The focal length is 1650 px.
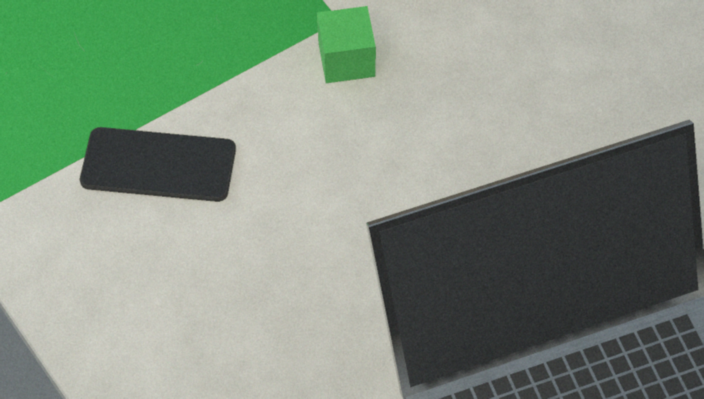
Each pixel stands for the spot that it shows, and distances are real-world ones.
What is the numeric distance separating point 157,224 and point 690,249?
53.1cm

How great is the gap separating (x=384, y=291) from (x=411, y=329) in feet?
0.173

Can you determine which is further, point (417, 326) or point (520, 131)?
point (520, 131)

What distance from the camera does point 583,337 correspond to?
1.589 m

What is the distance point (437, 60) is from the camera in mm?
1777

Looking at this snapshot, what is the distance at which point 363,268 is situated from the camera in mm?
1645

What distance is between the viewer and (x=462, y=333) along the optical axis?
5.064ft

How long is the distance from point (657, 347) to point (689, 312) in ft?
0.171

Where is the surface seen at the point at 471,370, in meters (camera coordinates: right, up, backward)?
(0.114, -0.162, -1.568)

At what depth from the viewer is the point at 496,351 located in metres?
1.565

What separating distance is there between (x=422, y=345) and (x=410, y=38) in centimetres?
40.3

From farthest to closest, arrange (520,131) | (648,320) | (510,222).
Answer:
(520,131), (648,320), (510,222)

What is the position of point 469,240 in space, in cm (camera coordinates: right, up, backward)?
(10.7, -3.7, -149.8)

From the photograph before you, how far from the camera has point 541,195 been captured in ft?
4.917

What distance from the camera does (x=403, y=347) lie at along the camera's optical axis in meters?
1.530

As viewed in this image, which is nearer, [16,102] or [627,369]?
[627,369]

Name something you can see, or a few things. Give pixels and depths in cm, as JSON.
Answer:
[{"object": "cube", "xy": [346, 44], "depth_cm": 172.1}]

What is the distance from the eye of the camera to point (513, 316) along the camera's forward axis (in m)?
1.552
